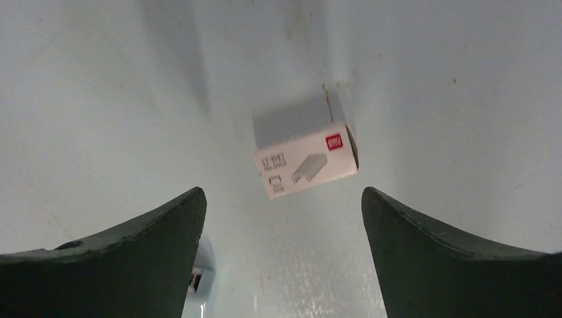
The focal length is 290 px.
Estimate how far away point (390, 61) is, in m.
0.16
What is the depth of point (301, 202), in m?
0.19
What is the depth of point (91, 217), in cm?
20.0
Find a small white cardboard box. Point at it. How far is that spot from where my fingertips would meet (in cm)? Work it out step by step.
Where the fingertips would meet: at (281, 193), depth ~ 14.9 cm
Small white cardboard box: at (305, 156), depth ~ 16.6 cm
Forward = object depth - fingertip depth = 16.6 - 14.9 = 1.7 cm
Right of the fingertips ~ 1.3 cm
Down from the fingertips ~ -2.0 cm
Total distance = sqrt(forward**2 + right**2 + down**2) = sqrt(1.7**2 + 1.3**2 + (-2.0)**2) = 2.9 cm
